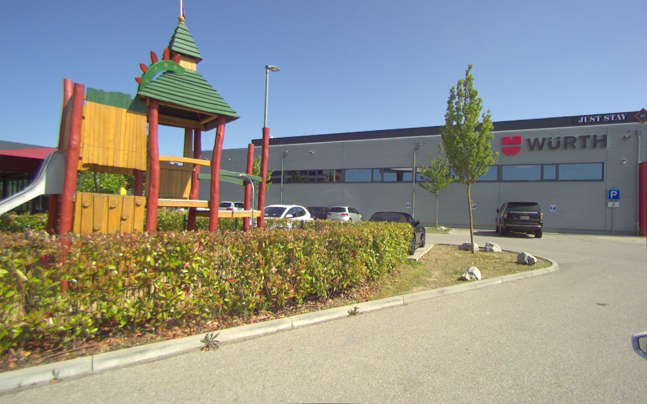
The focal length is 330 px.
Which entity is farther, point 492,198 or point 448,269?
point 492,198

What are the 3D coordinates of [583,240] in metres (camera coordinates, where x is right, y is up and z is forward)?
(12.07, -1.62, 15.56)

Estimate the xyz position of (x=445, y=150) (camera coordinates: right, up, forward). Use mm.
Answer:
(4020, 1738, 11119)

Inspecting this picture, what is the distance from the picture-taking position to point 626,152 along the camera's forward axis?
820 inches

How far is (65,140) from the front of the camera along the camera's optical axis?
5.32 meters

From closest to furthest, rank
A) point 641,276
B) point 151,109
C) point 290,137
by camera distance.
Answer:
1. point 151,109
2. point 641,276
3. point 290,137

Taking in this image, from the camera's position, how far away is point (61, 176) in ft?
17.6

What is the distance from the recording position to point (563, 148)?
22.2 m

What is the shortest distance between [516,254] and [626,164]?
18330 millimetres

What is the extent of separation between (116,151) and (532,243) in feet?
49.6

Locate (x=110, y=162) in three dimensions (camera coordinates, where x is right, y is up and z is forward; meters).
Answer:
(-3.72, 0.70, 5.72)

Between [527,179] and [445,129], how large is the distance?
15.6 meters

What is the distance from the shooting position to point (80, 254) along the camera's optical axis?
11.1 feet

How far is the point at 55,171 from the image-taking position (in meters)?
5.72

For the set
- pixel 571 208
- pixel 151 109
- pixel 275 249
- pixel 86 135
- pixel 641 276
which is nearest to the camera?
pixel 275 249

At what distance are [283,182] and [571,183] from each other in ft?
72.4

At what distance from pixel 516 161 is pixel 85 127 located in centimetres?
2491

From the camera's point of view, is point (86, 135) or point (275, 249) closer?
point (275, 249)

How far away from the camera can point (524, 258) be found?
8.83 meters

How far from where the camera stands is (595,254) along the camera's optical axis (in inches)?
441

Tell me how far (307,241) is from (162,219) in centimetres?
974

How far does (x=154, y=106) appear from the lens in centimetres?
607

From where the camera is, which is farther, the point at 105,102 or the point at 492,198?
the point at 492,198
